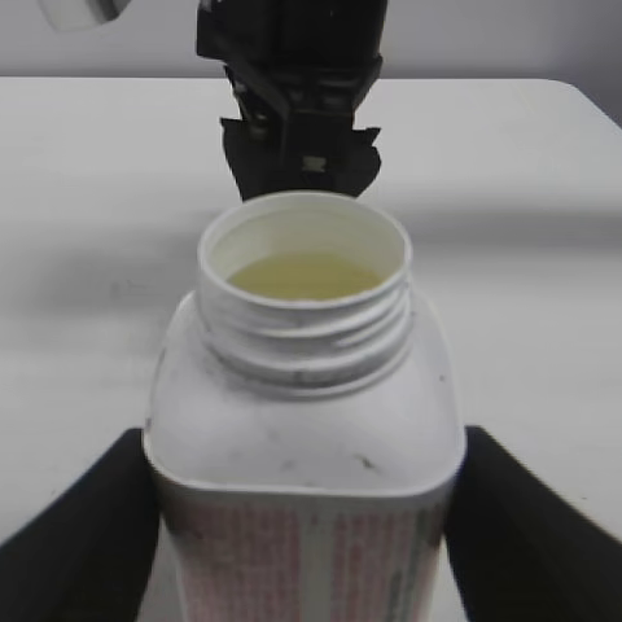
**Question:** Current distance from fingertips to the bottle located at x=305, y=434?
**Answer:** 1.0 inches.

